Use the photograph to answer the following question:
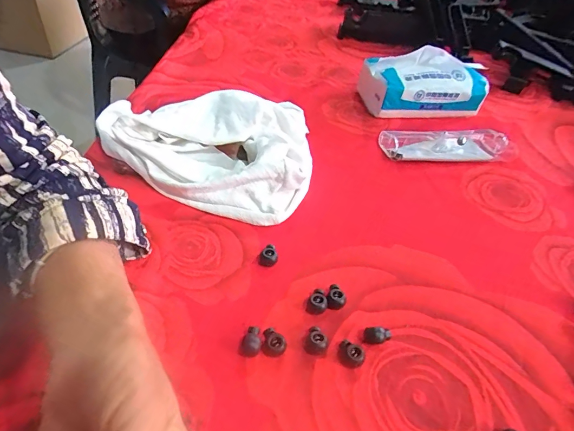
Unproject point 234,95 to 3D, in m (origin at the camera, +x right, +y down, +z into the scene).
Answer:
(-0.058, -0.131, 0.413)

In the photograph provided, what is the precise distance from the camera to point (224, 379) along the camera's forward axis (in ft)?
0.82

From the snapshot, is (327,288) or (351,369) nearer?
(351,369)

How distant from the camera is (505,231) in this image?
0.38 m

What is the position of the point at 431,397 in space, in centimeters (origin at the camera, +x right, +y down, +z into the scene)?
(9.7, 12.2, 25.5)

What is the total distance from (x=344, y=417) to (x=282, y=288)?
10.5cm

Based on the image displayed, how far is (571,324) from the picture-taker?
0.30 m

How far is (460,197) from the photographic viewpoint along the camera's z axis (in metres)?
0.41

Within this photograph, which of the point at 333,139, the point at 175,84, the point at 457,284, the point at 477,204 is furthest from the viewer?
the point at 175,84

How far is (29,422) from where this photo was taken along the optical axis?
0.22 m

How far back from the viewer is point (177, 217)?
35.2 cm

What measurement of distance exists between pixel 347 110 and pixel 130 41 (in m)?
0.68

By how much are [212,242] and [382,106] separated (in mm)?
311

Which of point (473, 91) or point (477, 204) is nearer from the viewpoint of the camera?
point (477, 204)

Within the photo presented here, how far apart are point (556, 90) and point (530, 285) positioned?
0.44 metres

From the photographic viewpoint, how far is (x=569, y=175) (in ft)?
1.49

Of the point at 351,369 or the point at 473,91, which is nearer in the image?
the point at 351,369

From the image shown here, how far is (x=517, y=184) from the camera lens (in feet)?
1.40

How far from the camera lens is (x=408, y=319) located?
0.30 m

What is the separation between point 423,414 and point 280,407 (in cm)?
9.4

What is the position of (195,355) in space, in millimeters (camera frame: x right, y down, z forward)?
(-63, 97, 261)

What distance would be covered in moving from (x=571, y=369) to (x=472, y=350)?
0.237ft

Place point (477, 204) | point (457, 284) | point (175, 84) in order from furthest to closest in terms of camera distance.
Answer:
1. point (175, 84)
2. point (477, 204)
3. point (457, 284)
